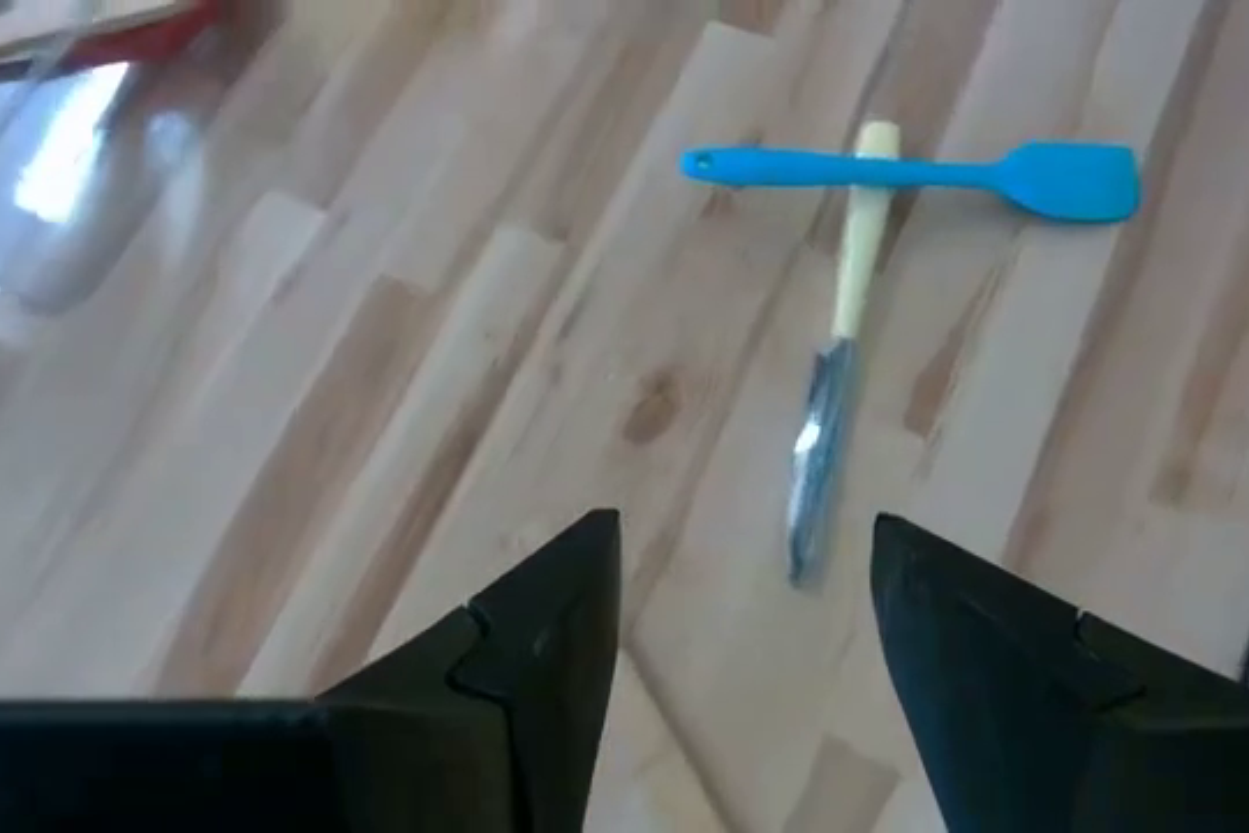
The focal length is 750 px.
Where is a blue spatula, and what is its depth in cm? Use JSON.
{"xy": [1069, 181], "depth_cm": 33.7}
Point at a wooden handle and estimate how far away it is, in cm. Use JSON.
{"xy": [880, 137], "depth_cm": 34.8}
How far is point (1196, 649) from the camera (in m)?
0.289
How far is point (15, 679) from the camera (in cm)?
33.0
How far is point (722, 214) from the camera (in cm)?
35.5
